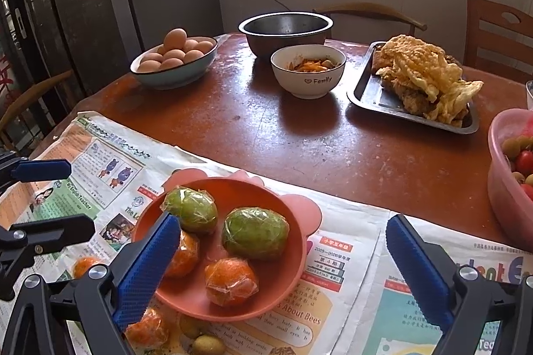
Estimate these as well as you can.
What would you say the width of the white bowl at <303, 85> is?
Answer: approximately 4.0 inches
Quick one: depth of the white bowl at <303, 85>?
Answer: approximately 14.6 inches
